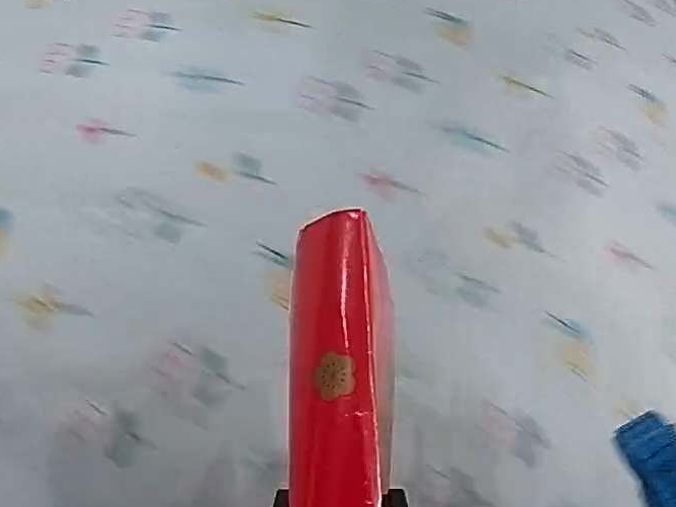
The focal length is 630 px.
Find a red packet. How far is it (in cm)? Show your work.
Location: (339, 278)
Endpoints: (290, 477), (388, 477)
Size in the image = 388 - 290 = 98 px
True size: about 1.6 cm
Depth = focal length * true size / size in the image = 630 * 1.6 / 98 = 10.3 cm
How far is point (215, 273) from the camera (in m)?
0.182
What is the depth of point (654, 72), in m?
0.253
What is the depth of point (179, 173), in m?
0.189
